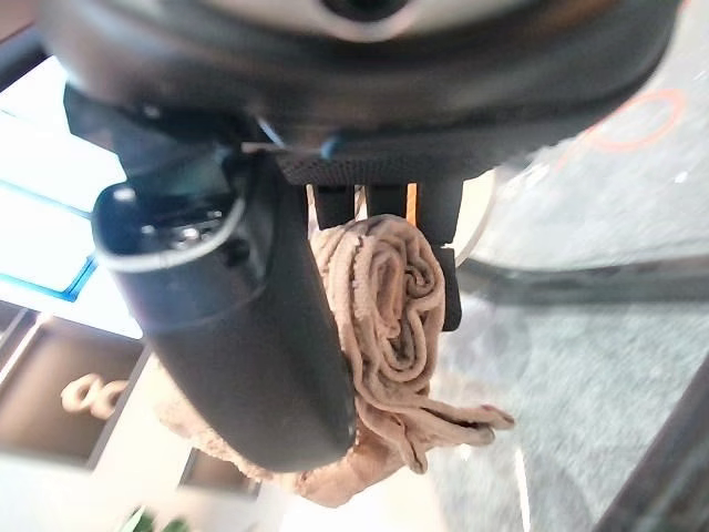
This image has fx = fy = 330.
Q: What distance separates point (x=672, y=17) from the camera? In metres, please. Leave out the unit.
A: 0.046
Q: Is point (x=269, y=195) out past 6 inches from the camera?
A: no
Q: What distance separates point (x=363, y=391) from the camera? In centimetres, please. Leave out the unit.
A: 9.6
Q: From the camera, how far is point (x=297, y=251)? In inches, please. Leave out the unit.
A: 2.7
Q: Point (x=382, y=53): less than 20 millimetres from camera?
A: no
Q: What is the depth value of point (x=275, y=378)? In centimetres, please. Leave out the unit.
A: 7.3
